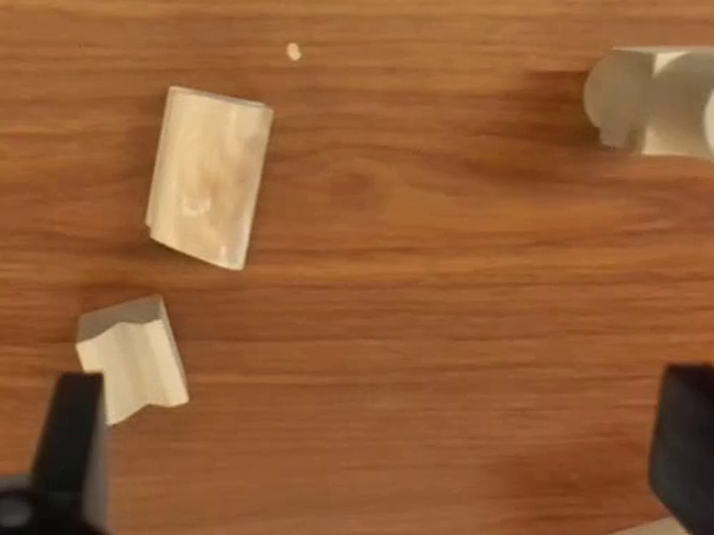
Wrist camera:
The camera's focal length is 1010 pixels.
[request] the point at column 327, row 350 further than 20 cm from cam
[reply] yes
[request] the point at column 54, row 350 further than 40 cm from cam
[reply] no
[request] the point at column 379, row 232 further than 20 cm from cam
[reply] yes
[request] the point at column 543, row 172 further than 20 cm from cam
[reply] yes
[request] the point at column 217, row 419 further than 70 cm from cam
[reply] no
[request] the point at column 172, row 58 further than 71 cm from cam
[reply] no
